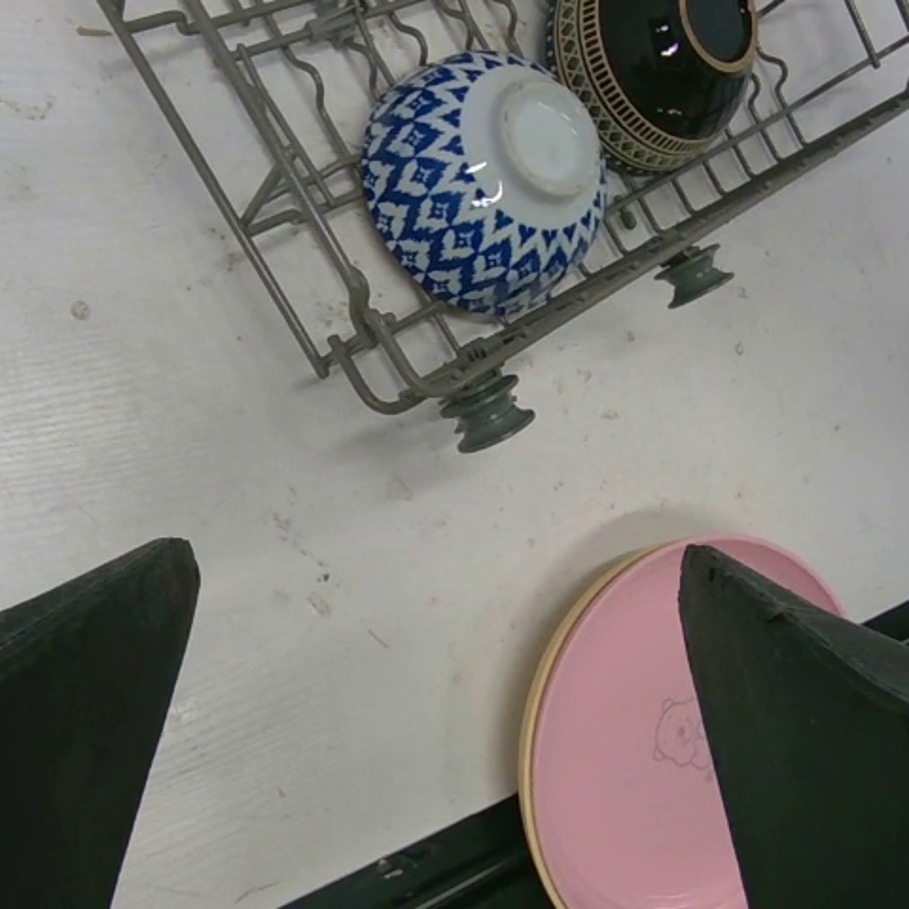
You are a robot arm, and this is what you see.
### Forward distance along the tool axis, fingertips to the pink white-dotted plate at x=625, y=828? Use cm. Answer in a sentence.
The remaining forward travel before the fingers are even with the pink white-dotted plate at x=625, y=828 is 2.9 cm.

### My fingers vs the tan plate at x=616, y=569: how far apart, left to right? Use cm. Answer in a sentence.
Relative to the jaws, the side-to-side position of the tan plate at x=616, y=569 is 7.3 cm to the right.

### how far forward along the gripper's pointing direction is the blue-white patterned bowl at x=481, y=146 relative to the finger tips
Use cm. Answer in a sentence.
To be level with the blue-white patterned bowl at x=481, y=146, the gripper must still advance 22.0 cm.

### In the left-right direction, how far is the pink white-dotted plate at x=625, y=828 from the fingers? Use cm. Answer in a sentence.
The arm's lateral step to align the jaws with the pink white-dotted plate at x=625, y=828 is 8.0 cm to the right.

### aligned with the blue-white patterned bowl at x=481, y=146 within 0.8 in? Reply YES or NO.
NO

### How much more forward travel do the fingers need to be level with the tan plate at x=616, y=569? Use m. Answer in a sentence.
Only counting the approach direction, the tan plate at x=616, y=569 is forward of the fingertip plane by 0.117 m.

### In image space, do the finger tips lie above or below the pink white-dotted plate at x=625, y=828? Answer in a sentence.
In the picture, the finger tips are above the pink white-dotted plate at x=625, y=828.

